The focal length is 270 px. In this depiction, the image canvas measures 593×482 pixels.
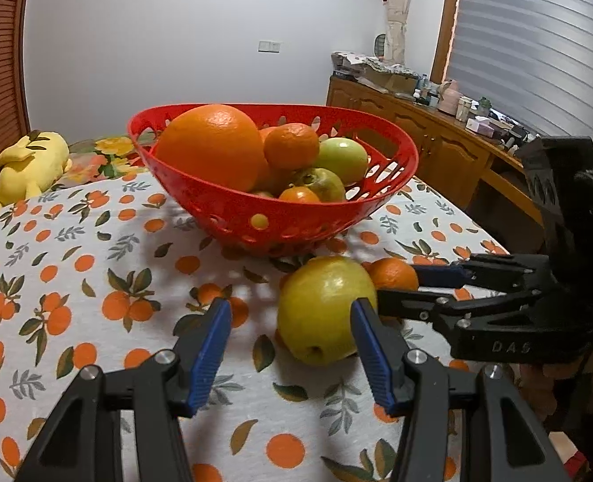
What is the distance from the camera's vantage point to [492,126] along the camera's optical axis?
3.996 feet

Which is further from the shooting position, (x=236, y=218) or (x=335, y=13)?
(x=335, y=13)

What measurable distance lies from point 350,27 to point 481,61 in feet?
3.836

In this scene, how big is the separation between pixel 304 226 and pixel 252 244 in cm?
5.2

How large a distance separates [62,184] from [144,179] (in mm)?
677

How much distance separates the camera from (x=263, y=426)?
0.415 feet

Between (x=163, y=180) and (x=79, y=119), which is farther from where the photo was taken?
(x=79, y=119)

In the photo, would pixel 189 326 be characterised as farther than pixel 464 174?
No

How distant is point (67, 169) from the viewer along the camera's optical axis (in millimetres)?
734

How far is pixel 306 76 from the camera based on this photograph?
6.551 ft

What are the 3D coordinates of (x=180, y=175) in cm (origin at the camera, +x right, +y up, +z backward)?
(-6.0, 3.4, -13.0)

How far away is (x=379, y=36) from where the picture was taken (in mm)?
1874

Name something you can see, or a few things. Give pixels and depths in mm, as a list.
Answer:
- yellow-green fruit (327, 308): 135 mm

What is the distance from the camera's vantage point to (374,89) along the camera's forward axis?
166.1cm

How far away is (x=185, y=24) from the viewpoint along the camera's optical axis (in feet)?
4.353

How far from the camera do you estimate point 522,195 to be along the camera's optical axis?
0.936 m

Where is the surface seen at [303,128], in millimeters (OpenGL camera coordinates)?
(6, 91, -207)

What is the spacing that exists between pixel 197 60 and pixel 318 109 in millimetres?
1846
